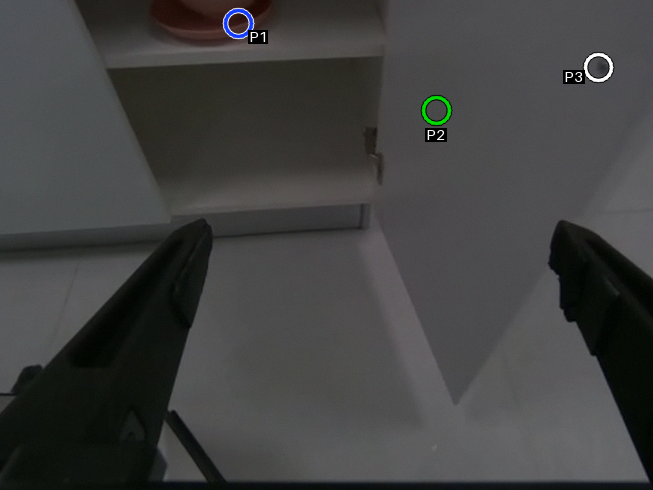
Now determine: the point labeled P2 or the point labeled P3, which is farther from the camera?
the point labeled P2

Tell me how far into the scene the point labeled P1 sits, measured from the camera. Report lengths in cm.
59.7 cm

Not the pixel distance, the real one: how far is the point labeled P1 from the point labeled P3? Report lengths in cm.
48.4 cm

